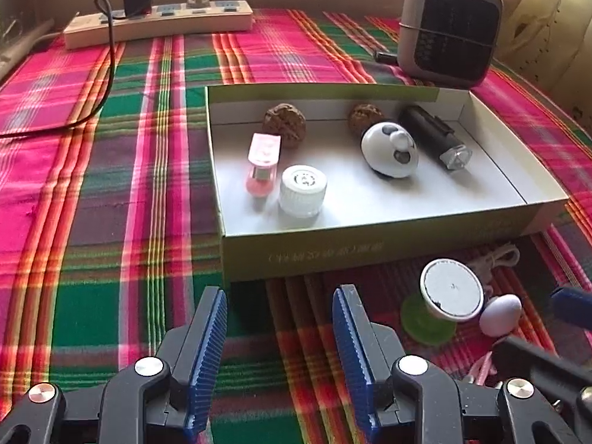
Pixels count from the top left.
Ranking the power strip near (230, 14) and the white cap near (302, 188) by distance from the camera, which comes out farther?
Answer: The power strip, by depth.
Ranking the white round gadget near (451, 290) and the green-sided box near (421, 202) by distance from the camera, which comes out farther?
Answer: The green-sided box, by depth.
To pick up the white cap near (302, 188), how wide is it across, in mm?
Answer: About 25 mm, judging by the image.
